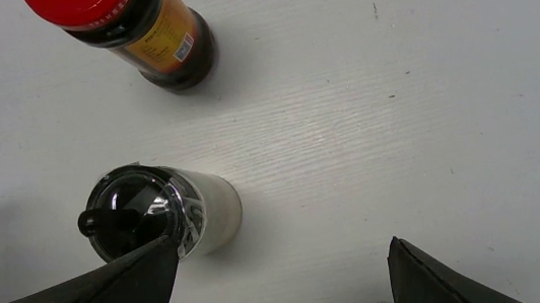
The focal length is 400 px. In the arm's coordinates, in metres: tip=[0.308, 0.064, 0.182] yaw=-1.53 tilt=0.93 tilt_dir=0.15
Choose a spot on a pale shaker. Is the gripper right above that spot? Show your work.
Pale shaker: pixel (166, 213)
Spot straight below the gripper: (323, 232)
Gap right in the picture ~ -0.076 m
Gap up in the picture ~ 0.013 m
Picture right, in the arm's axes = (cos(yaw), sin(yaw)) = (cos(-1.53), sin(-1.53)) = (0.041, -0.999)
Picture up, in the arm's axes = (-sin(yaw), cos(yaw)) = (0.999, 0.041)
Move = gap right * picture right + gap up * picture up = -0.076 * (0.041, -0.999) + 0.013 * (0.999, 0.041) = (0.010, 0.076) m
Goal = tip + move = (0.308, 0.064) + (0.010, 0.076) = (0.318, 0.140) m
Length of the move = sqrt(0.010**2 + 0.076**2) = 0.077 m
Lined up (within 0.02 m)? 0.077 >= 0.02, so no
